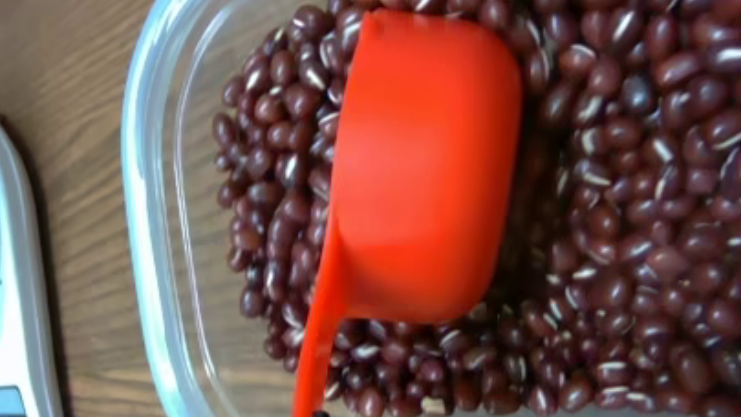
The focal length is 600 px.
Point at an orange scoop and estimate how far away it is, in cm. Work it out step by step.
Pixel: (429, 127)
Endpoints: (328, 234), (494, 262)
Apparent size = sqrt((494 - 328)**2 + (262 - 234)**2) = 168 px
Physical size ~ 3.0 cm
Depth = focal length * physical size / apparent size = 600 * 3.0 / 168 = 10.7 cm
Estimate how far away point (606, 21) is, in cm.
10.1
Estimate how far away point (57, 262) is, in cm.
30.4
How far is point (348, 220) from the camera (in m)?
0.104
